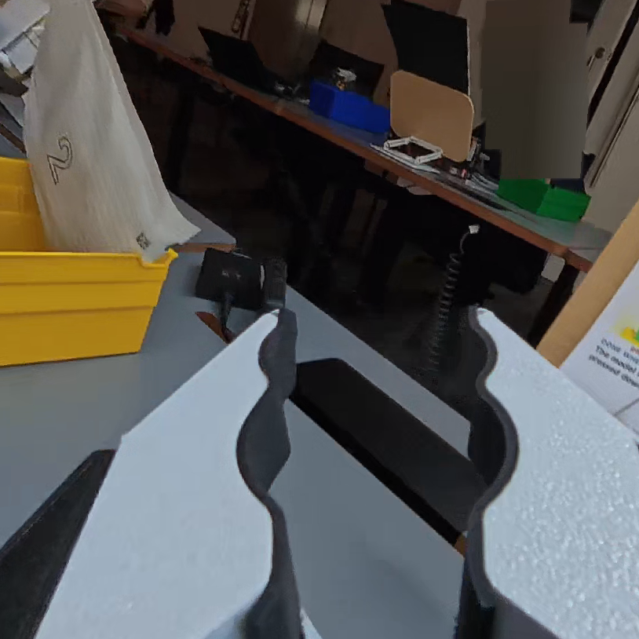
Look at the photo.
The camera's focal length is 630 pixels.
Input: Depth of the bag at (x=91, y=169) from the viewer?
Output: 556mm
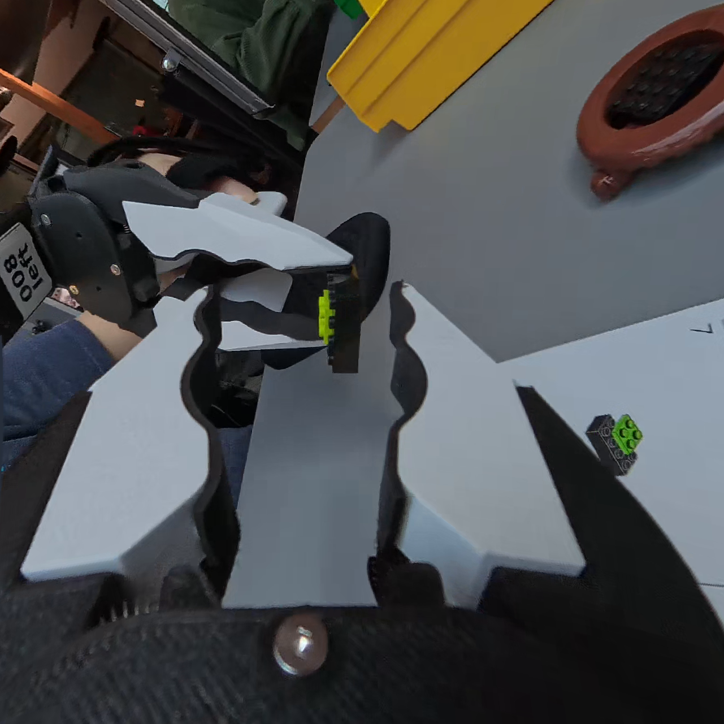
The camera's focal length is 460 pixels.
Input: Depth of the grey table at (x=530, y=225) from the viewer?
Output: 276mm
